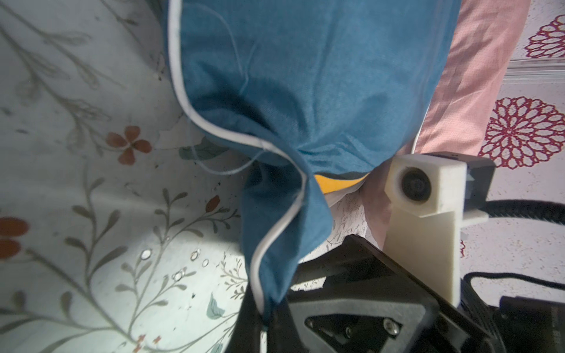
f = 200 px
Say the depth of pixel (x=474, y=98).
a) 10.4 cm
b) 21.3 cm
b) 21.3 cm
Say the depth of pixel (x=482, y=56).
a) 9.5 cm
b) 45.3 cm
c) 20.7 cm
c) 20.7 cm
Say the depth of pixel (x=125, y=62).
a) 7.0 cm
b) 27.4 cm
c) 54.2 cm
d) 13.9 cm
a) 7.0 cm
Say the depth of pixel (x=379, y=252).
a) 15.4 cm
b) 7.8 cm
a) 15.4 cm
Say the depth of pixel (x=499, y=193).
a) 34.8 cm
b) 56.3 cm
b) 56.3 cm
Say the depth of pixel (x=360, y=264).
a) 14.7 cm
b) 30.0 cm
a) 14.7 cm
